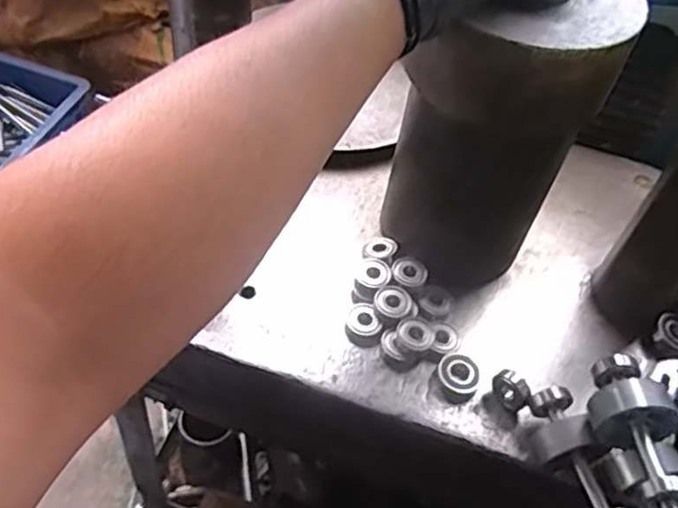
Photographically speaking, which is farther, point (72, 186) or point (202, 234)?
point (202, 234)

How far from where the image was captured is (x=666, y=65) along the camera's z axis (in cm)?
81.0

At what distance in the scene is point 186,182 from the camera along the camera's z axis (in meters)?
0.240

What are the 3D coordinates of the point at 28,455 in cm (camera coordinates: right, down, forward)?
(-9.7, 6.3, 21.1)

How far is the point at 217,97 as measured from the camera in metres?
0.265

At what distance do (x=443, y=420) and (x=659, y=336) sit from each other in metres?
0.207

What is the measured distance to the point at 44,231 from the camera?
0.209 metres

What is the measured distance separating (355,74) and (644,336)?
39.4 centimetres

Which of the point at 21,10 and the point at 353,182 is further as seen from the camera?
the point at 21,10

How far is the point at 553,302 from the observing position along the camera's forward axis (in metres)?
0.610

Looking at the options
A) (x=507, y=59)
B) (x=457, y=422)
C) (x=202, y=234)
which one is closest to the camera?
(x=202, y=234)

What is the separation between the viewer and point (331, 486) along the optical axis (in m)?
0.813

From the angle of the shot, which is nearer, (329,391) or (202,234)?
(202,234)

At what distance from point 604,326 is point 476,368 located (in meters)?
0.132

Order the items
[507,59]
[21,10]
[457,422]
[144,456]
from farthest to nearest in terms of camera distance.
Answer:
[21,10] > [144,456] > [457,422] > [507,59]

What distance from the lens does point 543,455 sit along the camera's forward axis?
483 mm

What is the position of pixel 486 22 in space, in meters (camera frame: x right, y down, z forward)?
(0.089, -0.140, 0.409)

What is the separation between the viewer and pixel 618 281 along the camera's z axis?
57.5 centimetres

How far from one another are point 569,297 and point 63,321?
1.625 feet

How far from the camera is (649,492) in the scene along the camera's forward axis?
0.415m

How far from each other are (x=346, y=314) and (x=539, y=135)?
0.215 metres

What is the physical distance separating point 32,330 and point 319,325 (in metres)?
0.367

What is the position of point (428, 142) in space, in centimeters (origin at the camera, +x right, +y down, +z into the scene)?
(6.7, -8.5, 51.4)
